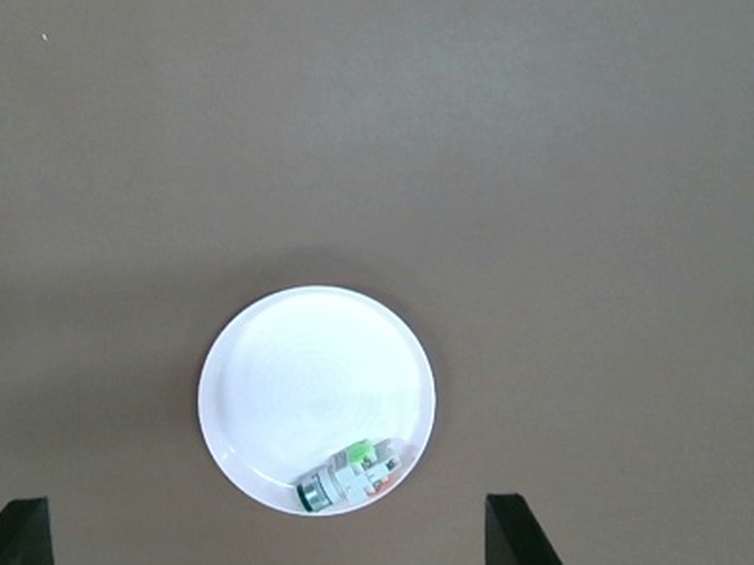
Q: What is the remaining forward travel for the fingers to reach the plate at <313, 383> in centimetres? Leave out the unit.
A: 41.3
Q: Is the plate at <313, 383> on the gripper's line, within 4 cm?
A: No.
